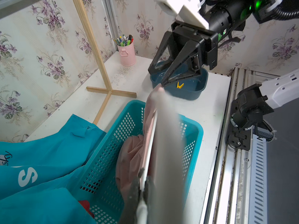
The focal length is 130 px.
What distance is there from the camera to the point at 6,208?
109 millimetres

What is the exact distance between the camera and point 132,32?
783 millimetres

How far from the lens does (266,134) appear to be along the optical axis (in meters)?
0.464

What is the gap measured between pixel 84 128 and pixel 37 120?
27.6 cm

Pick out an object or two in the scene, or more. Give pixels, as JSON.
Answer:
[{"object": "dark blue tub", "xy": [199, 91]}]

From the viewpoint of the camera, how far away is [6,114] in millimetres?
457

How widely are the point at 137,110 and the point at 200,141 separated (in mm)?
230

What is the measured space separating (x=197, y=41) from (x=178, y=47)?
0.196ft

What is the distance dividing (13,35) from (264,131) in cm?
94.8

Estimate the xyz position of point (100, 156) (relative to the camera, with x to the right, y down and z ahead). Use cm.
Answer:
(-14.7, 12.5, 37.2)

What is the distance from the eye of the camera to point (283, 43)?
0.535 m

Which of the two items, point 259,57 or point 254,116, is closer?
point 254,116

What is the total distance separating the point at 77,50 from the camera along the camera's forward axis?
644 millimetres

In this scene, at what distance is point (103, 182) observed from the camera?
39.9 centimetres

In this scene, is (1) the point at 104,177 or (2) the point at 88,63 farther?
(2) the point at 88,63

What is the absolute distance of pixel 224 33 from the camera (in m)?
0.230

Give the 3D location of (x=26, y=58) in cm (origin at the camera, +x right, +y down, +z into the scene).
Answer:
(-48.6, -19.6, 46.7)

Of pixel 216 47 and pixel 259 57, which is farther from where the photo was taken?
pixel 259 57
